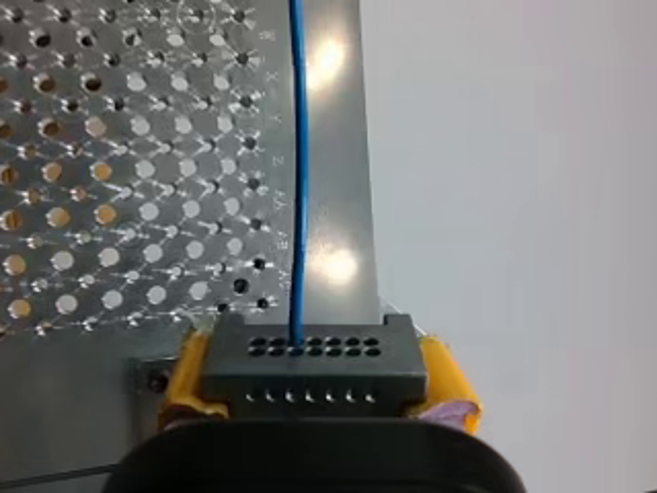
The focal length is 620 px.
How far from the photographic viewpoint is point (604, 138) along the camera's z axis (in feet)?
1.25

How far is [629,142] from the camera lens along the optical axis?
0.39m

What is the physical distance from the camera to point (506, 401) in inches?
14.93

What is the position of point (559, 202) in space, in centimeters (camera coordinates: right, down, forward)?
(13.8, -2.6, 37.7)

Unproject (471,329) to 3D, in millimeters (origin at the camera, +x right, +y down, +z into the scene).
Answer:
(84, 49, 368)

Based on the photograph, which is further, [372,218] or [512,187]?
[512,187]

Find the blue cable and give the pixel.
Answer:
[302, 163]

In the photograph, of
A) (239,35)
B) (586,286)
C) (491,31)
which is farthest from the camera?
(586,286)

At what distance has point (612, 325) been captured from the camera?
0.40 meters

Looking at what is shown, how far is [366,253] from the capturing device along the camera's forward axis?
32.2 cm

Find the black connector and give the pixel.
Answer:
(313,360)

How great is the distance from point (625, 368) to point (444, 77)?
221 millimetres

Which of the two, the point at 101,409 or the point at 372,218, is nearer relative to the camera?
the point at 101,409

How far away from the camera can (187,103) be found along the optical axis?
0.29 metres

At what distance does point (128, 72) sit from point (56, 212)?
7.2 cm

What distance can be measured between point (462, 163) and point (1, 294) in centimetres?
24.8

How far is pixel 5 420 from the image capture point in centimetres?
27.3

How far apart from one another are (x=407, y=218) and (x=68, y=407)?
20.0 centimetres

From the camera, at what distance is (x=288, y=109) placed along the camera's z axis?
12.16 inches
